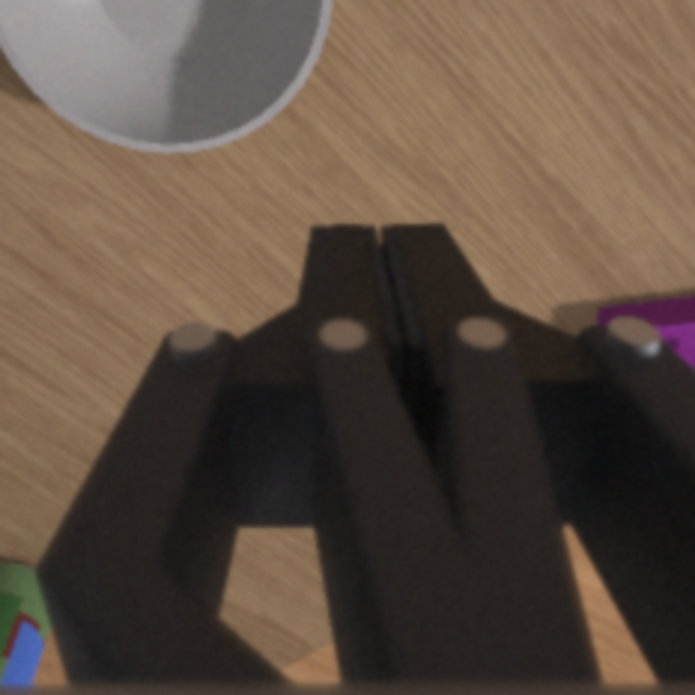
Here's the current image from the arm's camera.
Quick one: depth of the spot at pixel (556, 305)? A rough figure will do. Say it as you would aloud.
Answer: Twenty-eight centimetres.
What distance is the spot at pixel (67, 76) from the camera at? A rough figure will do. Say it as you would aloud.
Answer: Seventeen centimetres.
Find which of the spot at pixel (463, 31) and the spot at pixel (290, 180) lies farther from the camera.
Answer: The spot at pixel (290, 180).
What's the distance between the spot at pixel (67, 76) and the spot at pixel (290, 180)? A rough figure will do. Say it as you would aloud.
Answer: Nine centimetres.
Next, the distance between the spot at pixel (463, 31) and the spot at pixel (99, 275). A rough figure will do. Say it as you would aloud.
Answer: Seventeen centimetres.
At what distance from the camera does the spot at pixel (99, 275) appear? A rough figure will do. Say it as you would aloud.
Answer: Twenty-five centimetres.
